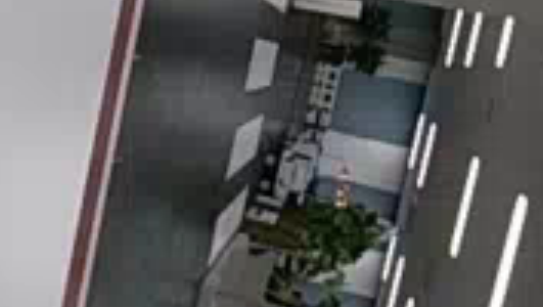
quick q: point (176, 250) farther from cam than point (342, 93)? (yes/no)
No.
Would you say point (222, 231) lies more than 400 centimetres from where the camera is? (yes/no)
Yes.
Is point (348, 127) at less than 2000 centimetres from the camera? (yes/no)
Yes.
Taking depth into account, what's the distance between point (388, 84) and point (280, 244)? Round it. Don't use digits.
Six hundred twenty-nine centimetres.
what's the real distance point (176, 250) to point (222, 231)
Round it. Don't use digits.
Two hundred seven centimetres.
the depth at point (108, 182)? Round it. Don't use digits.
Three hundred forty-three centimetres.
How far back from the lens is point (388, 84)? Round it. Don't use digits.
One thousand four hundred fifteen centimetres.
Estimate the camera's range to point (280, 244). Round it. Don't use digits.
Eight hundred ninety centimetres.
